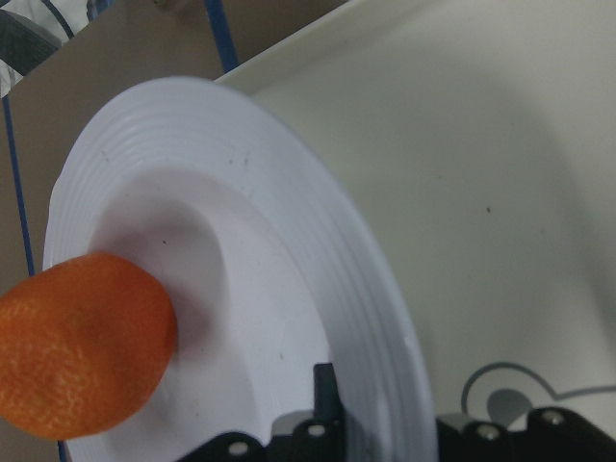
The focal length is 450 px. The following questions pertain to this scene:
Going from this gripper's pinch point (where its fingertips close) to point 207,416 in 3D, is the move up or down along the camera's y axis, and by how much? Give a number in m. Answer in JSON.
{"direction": "down", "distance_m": 0.021}

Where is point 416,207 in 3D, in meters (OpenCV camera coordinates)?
(0.044, -0.010, 0.186)

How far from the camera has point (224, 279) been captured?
171mm

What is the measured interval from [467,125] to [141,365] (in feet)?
0.503

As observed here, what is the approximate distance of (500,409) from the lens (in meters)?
0.172

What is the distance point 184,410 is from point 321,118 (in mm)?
144

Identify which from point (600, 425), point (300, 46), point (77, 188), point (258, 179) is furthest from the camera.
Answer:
point (300, 46)

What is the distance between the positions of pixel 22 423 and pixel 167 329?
57 mm

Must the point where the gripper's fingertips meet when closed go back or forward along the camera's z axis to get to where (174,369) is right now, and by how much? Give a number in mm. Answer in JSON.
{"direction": "forward", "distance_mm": 34}

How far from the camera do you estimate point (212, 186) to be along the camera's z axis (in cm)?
14.0

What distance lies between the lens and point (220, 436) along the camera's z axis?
11.0 cm

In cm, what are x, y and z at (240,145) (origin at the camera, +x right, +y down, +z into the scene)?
(-1.9, -2.3, 12.3)

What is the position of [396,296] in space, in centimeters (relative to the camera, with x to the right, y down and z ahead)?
(2.0, 1.5, 10.3)

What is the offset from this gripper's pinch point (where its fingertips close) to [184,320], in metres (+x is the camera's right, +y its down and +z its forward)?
(-0.064, -0.020, 0.027)

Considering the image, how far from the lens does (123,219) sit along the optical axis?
0.575 ft

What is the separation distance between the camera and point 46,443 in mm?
364

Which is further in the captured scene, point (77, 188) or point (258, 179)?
point (77, 188)

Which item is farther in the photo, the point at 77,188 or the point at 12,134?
the point at 12,134

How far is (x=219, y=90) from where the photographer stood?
0.410 feet

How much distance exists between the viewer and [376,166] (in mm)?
195

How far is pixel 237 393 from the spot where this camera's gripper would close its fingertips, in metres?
0.046

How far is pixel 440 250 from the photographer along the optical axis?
0.596 feet

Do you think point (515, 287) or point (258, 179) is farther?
point (515, 287)

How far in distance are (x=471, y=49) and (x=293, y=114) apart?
8.4cm

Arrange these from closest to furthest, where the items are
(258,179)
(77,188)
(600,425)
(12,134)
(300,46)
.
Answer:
(258,179), (600,425), (77,188), (300,46), (12,134)

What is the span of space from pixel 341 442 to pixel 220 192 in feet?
0.260

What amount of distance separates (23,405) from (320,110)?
0.163 m
